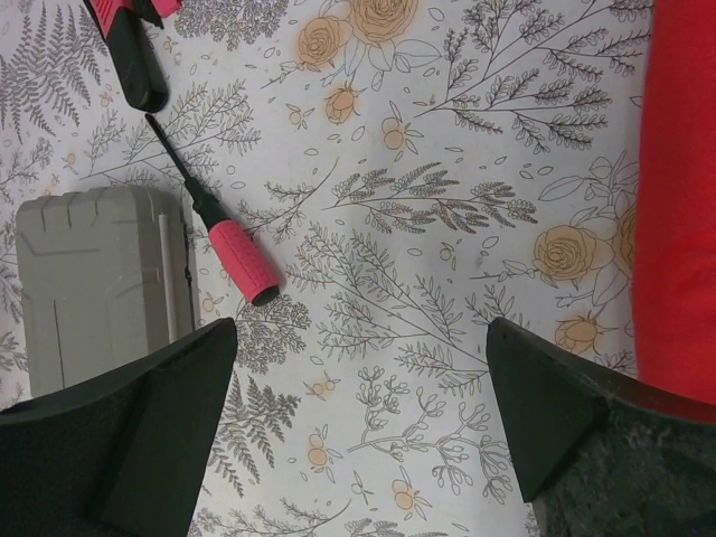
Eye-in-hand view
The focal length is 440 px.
Measured across, the pink handle seen at (242,260) comes to 0.022m.
From the pink handle seen at (242,260) to the grey plastic case seen at (101,251) it is 0.089m.
In terms of distance to the camera, between the grey plastic case and the red cloth the larger belongs to the grey plastic case.
